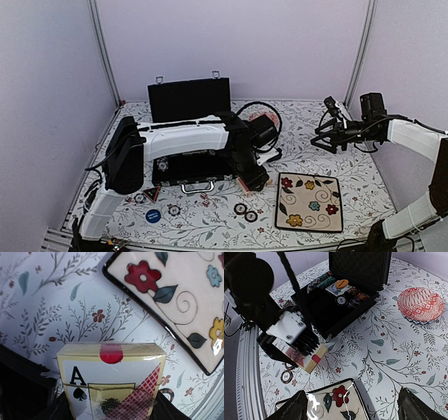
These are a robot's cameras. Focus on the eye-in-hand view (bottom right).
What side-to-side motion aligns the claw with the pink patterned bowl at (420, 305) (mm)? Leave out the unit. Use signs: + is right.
190

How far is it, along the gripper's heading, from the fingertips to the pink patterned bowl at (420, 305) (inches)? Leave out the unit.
10.5

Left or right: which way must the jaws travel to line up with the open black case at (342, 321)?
left

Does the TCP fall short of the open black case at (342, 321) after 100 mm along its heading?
yes

